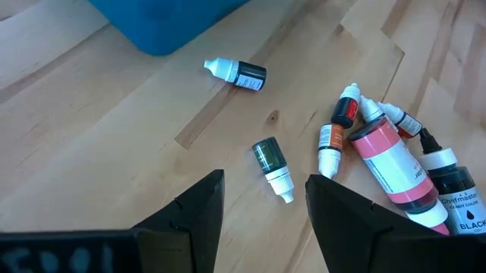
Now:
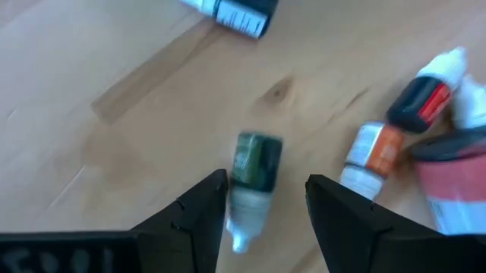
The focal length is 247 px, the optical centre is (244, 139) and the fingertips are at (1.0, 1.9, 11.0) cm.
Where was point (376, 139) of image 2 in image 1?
[330, 132]
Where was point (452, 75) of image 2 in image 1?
[356, 95]
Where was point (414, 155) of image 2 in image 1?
[351, 138]
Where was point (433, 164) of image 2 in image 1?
[360, 138]
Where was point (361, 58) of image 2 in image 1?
[310, 94]
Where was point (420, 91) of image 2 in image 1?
[343, 104]
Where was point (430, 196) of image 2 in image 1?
[364, 156]
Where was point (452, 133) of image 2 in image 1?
[365, 125]
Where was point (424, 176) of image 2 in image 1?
[357, 147]
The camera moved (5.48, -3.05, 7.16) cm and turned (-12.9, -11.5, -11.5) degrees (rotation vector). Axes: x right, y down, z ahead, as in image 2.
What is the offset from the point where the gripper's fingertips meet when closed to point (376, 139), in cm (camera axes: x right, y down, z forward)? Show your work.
Same point in image 1: (330, 132)
Lens distortion: small
Corrected for the turn = (330, 132) rotated by (12.9, 11.5, 11.5) degrees = (399, 97)
Disparity in y = 97 - 139 = -42 px
Pixels from centre = 97 - 139 = -42 px
Depth = (focal length * move down - pixels from centre * move ahead) / disparity = (247 * (-3.05) - (-42) * 7.16) / (-42) = (-753.35 - (-300.72)) / (-42) = -452.63 / (-42) = 10.8 cm
Right of the camera = (x - centre x) * depth / focal length = (376 - 244) * 10.8 / 247 = 5.8 cm
Down from the camera = (y - centre y) * depth / focal length = (139 - 139) * 10.8 / 247 = 0.0 cm
Offset = (right, down, depth) - fingertips = (5.8, 0.0, 10.8) - (1.0, 1.9, 11.0) = (4.8, -1.9, -0.2) cm
Is that point where the fingertips would close? maybe
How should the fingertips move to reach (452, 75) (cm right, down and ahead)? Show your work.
Same point in image 1: (356, 95)
Lens distortion: small, but the parallax is too slight for a reliable depth
Estimated depth: about 11.4 cm
Right of the camera: about 9.8 cm
Down from the camera: about -3.0 cm
Offset = (right, down, depth) - fingertips = (9.8, -3.0, 11.4) - (1.0, 1.9, 11.0) = (8.8, -4.9, 0.4) cm
Is that point where the fingertips would close? no
